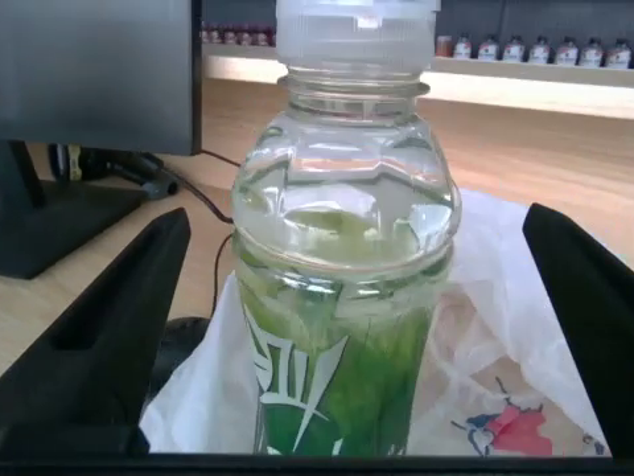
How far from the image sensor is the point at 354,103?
104 mm

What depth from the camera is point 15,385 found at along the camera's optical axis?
0.226 ft

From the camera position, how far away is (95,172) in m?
0.606

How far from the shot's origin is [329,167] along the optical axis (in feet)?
0.345

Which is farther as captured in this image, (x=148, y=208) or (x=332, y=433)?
(x=148, y=208)

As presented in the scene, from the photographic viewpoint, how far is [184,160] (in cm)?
59.0

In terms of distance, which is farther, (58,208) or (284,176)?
(58,208)

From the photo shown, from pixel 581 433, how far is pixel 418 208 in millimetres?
235

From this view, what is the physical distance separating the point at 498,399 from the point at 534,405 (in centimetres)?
2.2

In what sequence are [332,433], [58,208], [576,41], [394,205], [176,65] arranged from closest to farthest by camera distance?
[394,205], [332,433], [176,65], [58,208], [576,41]

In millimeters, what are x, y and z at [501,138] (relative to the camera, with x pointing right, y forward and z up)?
(178, 415, 96)

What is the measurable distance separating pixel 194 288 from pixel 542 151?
13.63 inches

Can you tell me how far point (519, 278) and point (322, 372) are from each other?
18.2 cm

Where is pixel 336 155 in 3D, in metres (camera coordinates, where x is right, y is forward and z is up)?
(0.005, 0.105, 0.020)

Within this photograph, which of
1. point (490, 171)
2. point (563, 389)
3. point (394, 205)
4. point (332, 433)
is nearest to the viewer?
point (394, 205)

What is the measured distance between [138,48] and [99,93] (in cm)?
5.6

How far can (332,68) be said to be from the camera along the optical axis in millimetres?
102

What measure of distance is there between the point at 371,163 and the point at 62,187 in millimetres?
580

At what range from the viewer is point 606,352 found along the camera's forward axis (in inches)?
3.35

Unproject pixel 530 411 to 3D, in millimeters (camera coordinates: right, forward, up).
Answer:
(134, 270, -109)

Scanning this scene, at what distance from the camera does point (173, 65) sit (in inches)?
14.42

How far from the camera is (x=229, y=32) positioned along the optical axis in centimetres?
180.4
